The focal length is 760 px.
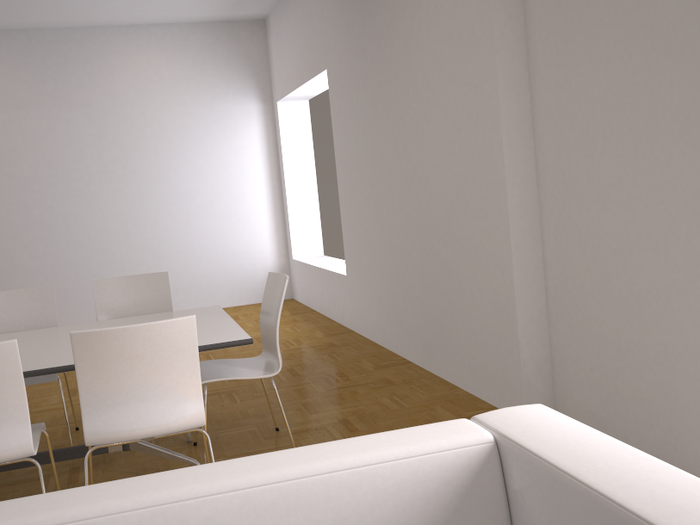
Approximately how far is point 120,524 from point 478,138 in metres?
3.37

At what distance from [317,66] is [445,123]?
296 cm

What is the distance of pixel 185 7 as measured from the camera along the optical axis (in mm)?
8337

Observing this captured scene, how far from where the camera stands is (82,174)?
8.85 metres

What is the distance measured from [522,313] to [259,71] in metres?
6.20

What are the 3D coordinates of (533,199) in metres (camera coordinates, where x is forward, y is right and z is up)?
(4.11, 0.98, 0.34)

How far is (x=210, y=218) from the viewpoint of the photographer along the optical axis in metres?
9.32

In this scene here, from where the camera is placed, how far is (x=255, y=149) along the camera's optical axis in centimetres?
942

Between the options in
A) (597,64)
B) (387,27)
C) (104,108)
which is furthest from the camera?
(104,108)

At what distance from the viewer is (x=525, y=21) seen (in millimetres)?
4012

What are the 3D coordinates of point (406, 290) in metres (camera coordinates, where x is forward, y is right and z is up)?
(5.70, 0.42, -0.21)

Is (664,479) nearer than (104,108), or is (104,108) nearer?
(664,479)

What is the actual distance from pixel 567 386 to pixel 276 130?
618cm

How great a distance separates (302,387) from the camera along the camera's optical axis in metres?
5.33

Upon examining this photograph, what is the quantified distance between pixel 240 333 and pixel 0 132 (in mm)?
6306

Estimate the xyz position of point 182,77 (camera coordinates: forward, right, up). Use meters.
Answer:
(9.10, -2.03, 2.23)

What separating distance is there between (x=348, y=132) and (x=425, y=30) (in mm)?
1908

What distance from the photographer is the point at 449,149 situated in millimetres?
4676

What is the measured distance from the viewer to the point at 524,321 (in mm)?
4149

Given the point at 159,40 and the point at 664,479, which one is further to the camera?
the point at 159,40

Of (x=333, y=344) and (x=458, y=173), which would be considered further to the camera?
(x=333, y=344)

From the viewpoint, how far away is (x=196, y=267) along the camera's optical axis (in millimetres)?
9320

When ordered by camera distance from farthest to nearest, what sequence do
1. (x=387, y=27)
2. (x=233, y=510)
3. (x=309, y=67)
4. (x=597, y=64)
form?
1. (x=309, y=67)
2. (x=387, y=27)
3. (x=597, y=64)
4. (x=233, y=510)
